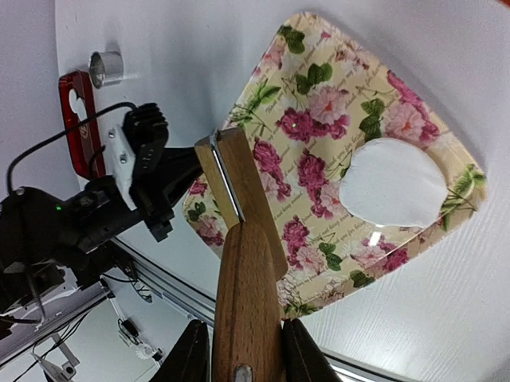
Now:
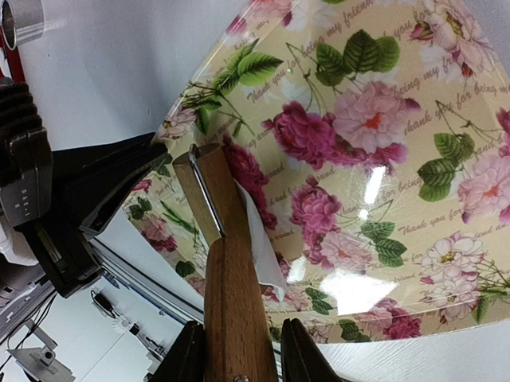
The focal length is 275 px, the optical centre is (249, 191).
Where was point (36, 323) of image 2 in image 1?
[62, 338]
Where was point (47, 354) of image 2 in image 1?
[68, 369]
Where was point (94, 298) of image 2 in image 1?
[121, 324]
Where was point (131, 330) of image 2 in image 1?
[153, 357]
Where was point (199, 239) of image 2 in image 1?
hidden
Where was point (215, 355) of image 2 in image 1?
on the gripper
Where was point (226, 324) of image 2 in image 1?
on the gripper
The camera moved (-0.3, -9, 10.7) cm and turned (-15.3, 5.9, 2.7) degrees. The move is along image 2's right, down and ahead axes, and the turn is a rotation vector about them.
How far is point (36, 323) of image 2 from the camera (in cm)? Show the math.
Match in image 1: (62, 338)
Lens distortion: too large to triangulate
Estimated depth ≈ 62.3 cm
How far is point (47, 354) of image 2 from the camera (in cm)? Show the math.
Match in image 1: (68, 369)
Lens distortion: too large to triangulate
Estimated depth ≈ 61.5 cm
